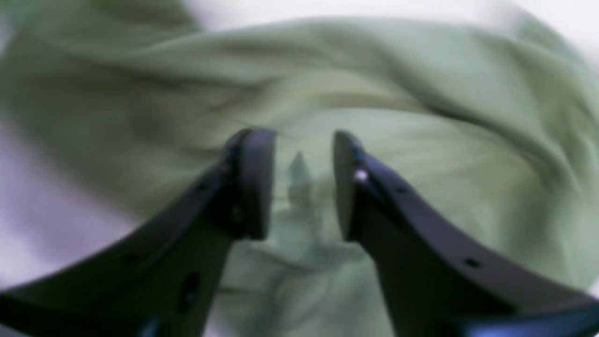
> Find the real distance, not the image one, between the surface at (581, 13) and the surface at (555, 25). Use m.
Approximately 0.027 m
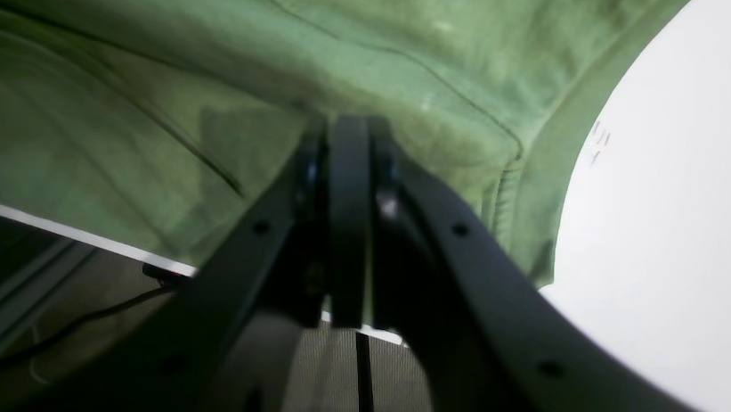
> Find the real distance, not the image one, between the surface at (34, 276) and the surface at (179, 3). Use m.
Approximately 0.220 m
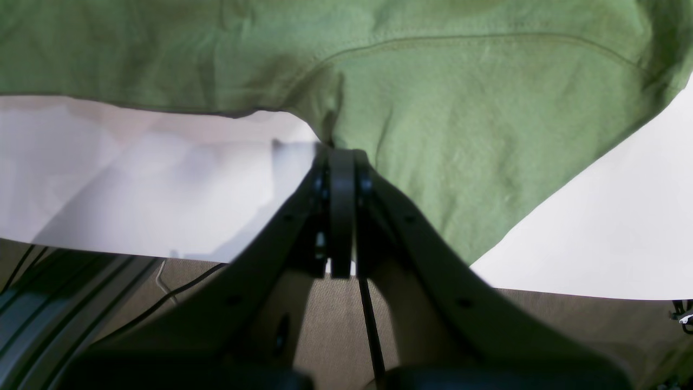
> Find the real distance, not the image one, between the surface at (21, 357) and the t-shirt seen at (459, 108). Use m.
Approximately 0.320 m
